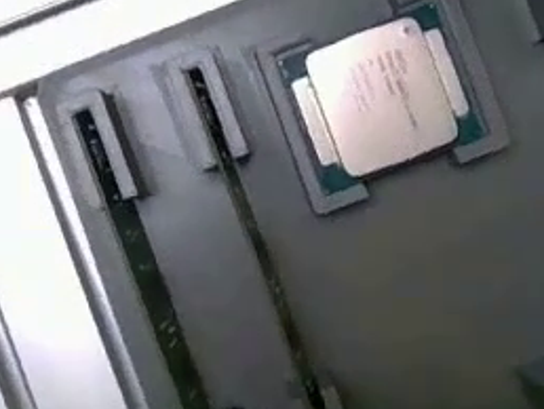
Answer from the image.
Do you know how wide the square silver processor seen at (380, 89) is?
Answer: 3.8 cm
